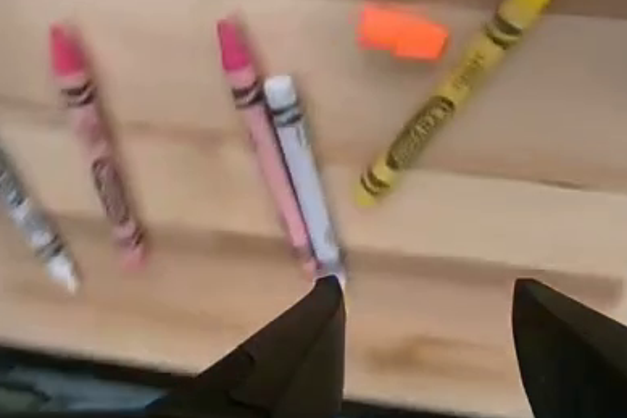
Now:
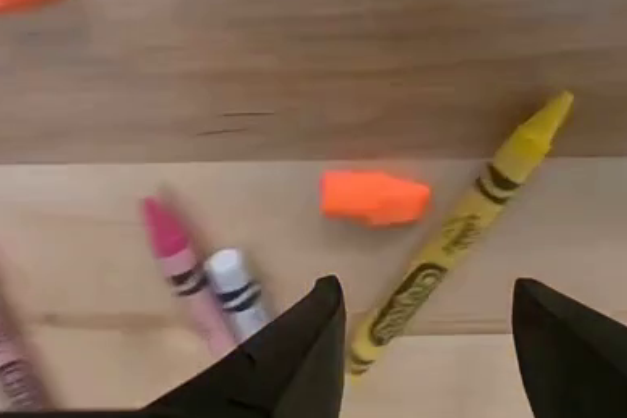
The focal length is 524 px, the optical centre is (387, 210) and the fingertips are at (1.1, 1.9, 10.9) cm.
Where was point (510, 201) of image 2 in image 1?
[513, 46]
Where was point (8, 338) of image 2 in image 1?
[105, 136]
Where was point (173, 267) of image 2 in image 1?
[235, 81]
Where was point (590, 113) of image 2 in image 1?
out of view
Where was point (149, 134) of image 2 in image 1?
out of view
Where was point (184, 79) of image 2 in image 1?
out of view
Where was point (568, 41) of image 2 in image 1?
out of view
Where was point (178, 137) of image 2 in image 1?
out of view
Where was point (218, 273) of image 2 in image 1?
[272, 93]
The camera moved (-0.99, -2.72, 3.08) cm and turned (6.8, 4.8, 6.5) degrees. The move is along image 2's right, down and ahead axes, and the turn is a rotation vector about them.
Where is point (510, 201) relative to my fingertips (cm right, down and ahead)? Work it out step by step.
In image 1: (513, 46)
Lens distortion: small
With the camera's turn undone = (513, 46) rotated by (-6.8, -4.8, -6.5) degrees = (449, 104)
Shift in y = 104 − 201 = -97 px
Pixels from centre = 104 − 210 = -106 px
Depth = (focal length × move down − pixels from centre × move ahead) / shift = (524 × (-2.72) − (-106) × 3.08) / (-97) = (-1425.28 − (-326.48)) / (-97) = -1098.8 / (-97) = 11.3 cm
Right of the camera = (x − centre x) × depth / focal length = (510 − 387) × 11.3 / 524 = 2.7 cm
Down from the camera = (y − centre y) × depth / focal length = (201 − 210) × 11.3 / 524 = -0.2 cm
From the fingertips = (right, down, depth) − fingertips = (2.7, -0.2, 11.3) − (1.1, 1.9, 10.9) = (1.6, -2.1, 0.4) cm
Would closing now pinch that exact spot? maybe
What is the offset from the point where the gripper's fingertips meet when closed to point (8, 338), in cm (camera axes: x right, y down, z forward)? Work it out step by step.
In image 1: (105, 136)
Lens distortion: small
With the camera's turn undone = (105, 136) rotated by (-6.8, -4.8, -6.5) degrees = (44, 233)
Shift in y = 233 − 338 = -105 px
Pixels from centre = 233 − 210 = 23 px
Depth = (focal length × move down − pixels from centre × move ahead) / shift = (524 × (-2.72) − 23 × 3.08) / (-105) = (-1425.28 − 70.84) / (-105) = -1496.12 / (-105) = 14.2 cm
Right of the camera ≈ -10.4 cm
Down from the camera ≈ 3.5 cm
From the fingertips = (right, down, depth) − fingertips = (-10.4, 3.5, 14.2) − (1.1, 1.9, 10.9) = (-11.5, 1.6, 3.3) cm
Would closing now pinch that exact spot? no
